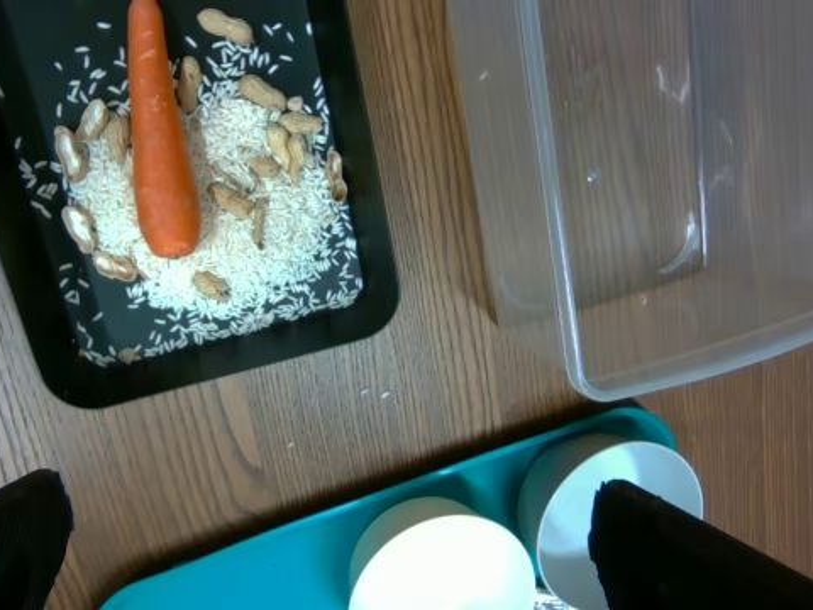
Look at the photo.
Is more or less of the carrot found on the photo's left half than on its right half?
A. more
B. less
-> A
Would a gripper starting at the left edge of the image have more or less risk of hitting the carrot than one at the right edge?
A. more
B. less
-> A
